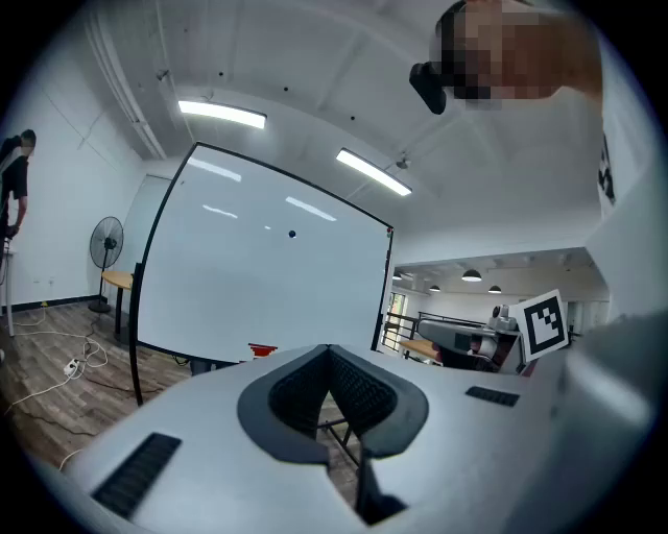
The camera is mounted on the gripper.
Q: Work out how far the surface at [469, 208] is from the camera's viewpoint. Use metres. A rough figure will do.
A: 2.2
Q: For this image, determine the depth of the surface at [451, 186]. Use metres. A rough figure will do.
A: 2.3
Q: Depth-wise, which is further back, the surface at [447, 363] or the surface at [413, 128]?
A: surface at [413, 128]
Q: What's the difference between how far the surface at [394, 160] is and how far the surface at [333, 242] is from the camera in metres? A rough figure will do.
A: 1.6
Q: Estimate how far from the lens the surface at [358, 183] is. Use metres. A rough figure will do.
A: 2.9
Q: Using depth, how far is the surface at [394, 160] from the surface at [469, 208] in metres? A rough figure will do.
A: 1.6
